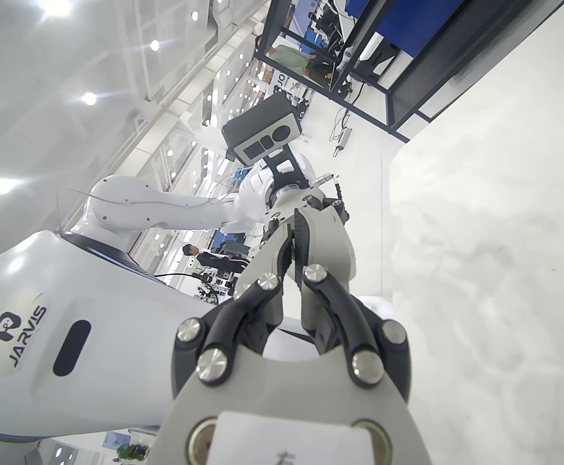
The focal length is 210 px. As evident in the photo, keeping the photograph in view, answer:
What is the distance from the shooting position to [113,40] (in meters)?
3.003

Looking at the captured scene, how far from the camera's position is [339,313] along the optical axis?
72mm

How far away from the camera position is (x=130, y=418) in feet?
0.922

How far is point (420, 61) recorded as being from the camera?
0.872m

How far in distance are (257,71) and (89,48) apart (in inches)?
139.24

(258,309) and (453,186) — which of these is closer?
(258,309)

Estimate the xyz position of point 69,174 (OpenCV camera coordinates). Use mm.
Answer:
(-3849, -859, 3402)

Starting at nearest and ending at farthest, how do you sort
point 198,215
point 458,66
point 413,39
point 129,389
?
point 129,389 → point 198,215 → point 458,66 → point 413,39

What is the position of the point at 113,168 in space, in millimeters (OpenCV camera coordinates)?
(-3450, -1074, 3937)

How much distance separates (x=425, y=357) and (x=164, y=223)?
1.608 feet

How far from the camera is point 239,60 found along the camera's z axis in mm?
5177

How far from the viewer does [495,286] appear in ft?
0.678

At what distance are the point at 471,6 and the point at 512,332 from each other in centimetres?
109.4

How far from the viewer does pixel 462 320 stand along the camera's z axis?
224 mm

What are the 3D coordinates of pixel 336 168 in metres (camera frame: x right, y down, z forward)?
(0.518, -0.571, 2.232)

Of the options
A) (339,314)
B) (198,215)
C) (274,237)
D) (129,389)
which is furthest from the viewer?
(198,215)

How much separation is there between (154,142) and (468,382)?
17.530ft

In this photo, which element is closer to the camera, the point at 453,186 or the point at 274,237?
the point at 274,237

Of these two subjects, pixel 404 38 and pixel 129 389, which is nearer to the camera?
pixel 129 389

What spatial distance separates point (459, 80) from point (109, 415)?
1.868 m

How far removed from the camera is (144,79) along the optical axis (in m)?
4.000

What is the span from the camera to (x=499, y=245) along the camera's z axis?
0.216 meters

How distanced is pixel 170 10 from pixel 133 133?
2469 mm
